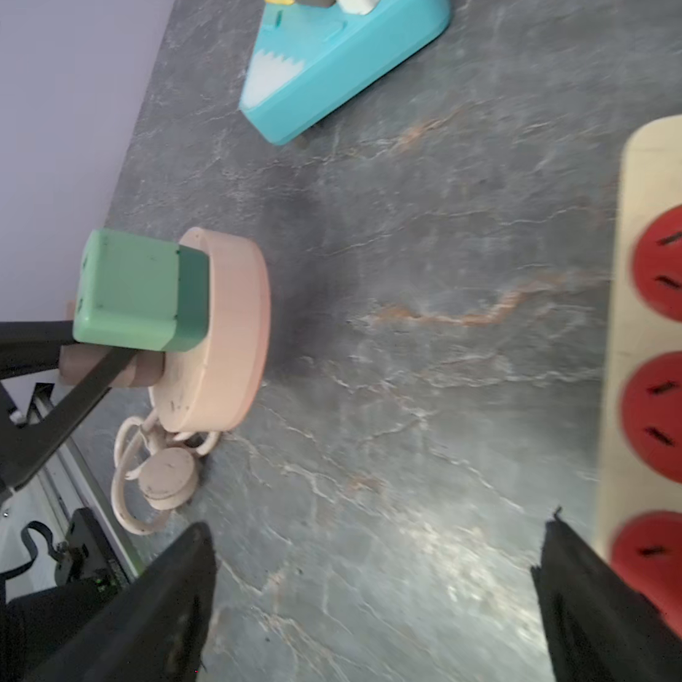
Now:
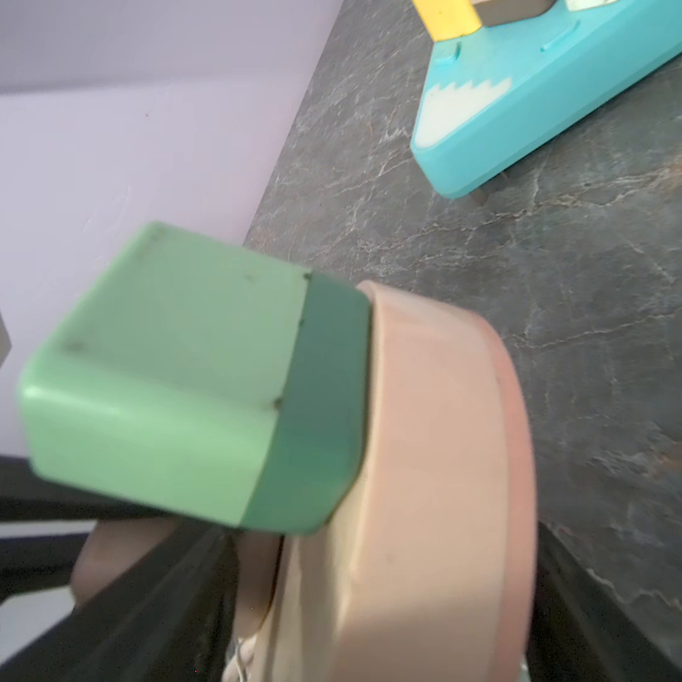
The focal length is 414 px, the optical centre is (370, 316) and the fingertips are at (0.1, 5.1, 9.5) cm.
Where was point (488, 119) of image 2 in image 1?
[291, 90]
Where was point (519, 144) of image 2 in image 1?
[317, 109]
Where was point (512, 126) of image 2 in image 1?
[311, 94]
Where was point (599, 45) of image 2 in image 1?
[357, 45]
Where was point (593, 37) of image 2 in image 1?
[353, 39]
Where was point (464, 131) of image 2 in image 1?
[276, 97]
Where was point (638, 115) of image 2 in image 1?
[394, 93]
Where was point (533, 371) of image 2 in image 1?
[324, 271]
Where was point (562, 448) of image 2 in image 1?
[334, 316]
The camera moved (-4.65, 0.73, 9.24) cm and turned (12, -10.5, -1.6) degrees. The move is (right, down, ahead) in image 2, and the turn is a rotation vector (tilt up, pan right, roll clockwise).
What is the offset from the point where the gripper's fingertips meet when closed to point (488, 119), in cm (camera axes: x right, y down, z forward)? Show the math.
In image 1: (291, 90)
Lens distortion: small
Without the rotation = (291, 90) rotated by (-12, 10.5, 1.6) degrees = (376, 194)
Shift in x = 376 - 488 = -112 px
Pixels from centre = 376 - 370 = 6 px
Depth = (focal length * move right - pixels from centre * move ahead) / shift = (414 * (-4.65) - 6 * 9.24) / (-112) = (-1925.1 - 55.44) / (-112) = -1980.54 / (-112) = 17.7 cm
Right of the camera: about 5.0 cm
Down from the camera: about -7.9 cm
Offset = (right, down, depth) - fingertips = (5.0, -7.9, 17.7) - (0.1, 5.1, 9.5) = (4.9, -13.0, 8.2) cm
Between the fingers? no
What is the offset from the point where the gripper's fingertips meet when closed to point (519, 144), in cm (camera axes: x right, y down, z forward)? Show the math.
In image 1: (317, 109)
Lens distortion: small
Without the rotation = (317, 109) rotated by (-12, 10.5, 1.6) degrees = (399, 209)
Shift in x = 399 - 519 = -120 px
Pixels from centre = 399 - 370 = 29 px
Depth = (focal length * move right - pixels from centre * move ahead) / shift = (414 * (-4.65) - 29 * 9.24) / (-120) = (-1925.1 - 267.96) / (-120) = -2193.06 / (-120) = 18.3 cm
Right of the camera: about 6.6 cm
Down from the camera: about -7.1 cm
Offset = (right, down, depth) - fingertips = (6.6, -7.1, 18.3) - (0.1, 5.1, 9.5) = (6.5, -12.2, 8.8) cm
Between the fingers? no
